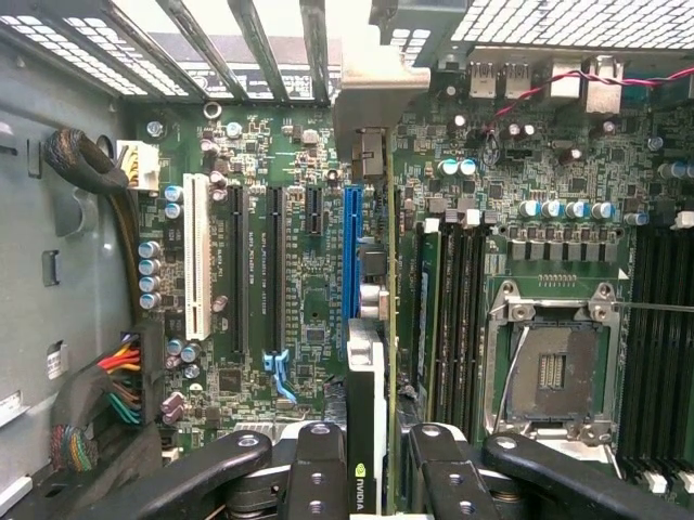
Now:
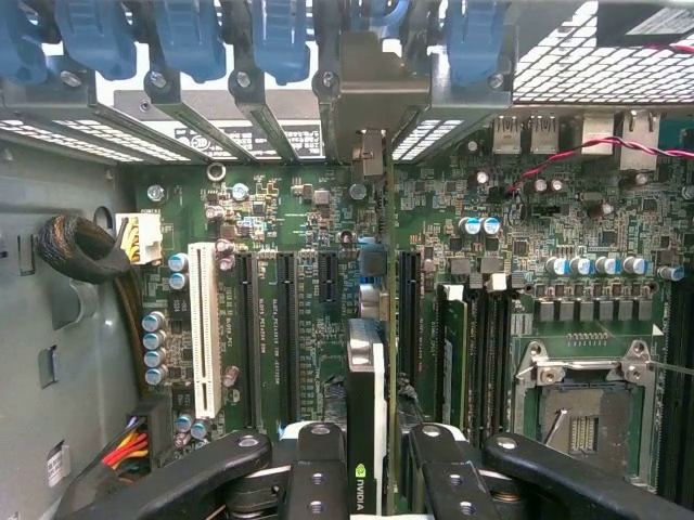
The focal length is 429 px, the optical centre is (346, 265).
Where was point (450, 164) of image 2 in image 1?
[431, 110]
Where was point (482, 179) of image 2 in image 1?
[459, 121]
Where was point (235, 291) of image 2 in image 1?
[227, 224]
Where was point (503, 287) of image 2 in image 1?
[477, 222]
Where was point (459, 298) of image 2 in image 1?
[435, 230]
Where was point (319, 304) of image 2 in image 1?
[305, 239]
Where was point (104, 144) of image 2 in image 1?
[108, 61]
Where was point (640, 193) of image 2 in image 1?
[609, 143]
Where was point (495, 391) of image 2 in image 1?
[469, 327]
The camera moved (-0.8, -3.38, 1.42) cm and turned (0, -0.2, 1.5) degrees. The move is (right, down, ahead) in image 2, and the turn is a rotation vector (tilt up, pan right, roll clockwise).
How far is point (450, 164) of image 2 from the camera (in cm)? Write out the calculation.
In image 1: (431, 110)
Lens distortion: small
Corrected for the turn = (431, 110) rotated by (0, 0.2, -1.5) degrees = (428, 108)
Disparity in y = 108 - 164 = -56 px
Pixels from centre = 108 - 265 = -157 px
Depth = (focal length * move down - pixels from centre * move ahead) / disparity = (429 * (-3.38) - (-157) * 1.42) / (-56) = (-1450.02 - (-222.94)) / (-56) = -1227.08 / (-56) = 21.9 cm
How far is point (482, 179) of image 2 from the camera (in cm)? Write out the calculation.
In image 1: (459, 121)
Lens distortion: small
Corrected for the turn = (459, 121) rotated by (0, 0.2, -1.5) degrees = (457, 118)
Disparity in y = 118 - 179 = -61 px
Pixels from centre = 118 - 265 = -147 px
Depth = (focal length * move down - pixels from centre * move ahead) / disparity = (429 * (-3.38) - (-147) * 1.42) / (-61) = (-1450.02 - (-208.74)) / (-61) = -1241.28 / (-61) = 20.3 cm
